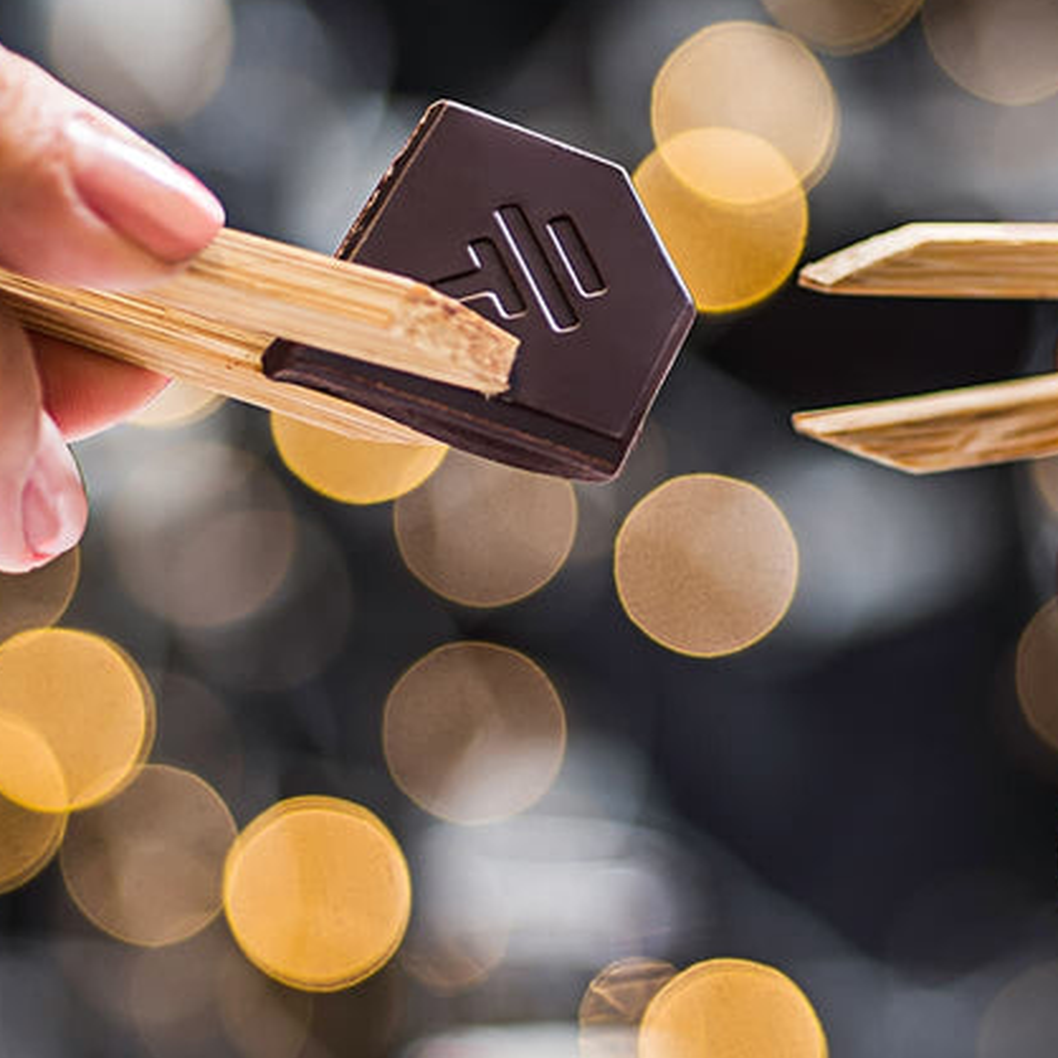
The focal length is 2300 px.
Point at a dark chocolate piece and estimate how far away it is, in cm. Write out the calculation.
Position in the image: (520, 279)
Edge pixels: (413, 137), (626, 456)
Size in the image = sqrt((626 - 413)**2 + (456 - 137)**2) = 384 px
Physical size ~ 3.3 cm
Distance from the camera = focal length * physical size / size in the image = 2300 * 3.3 / 384 = 19.8 cm
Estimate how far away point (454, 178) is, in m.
0.199
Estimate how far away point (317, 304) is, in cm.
17.8
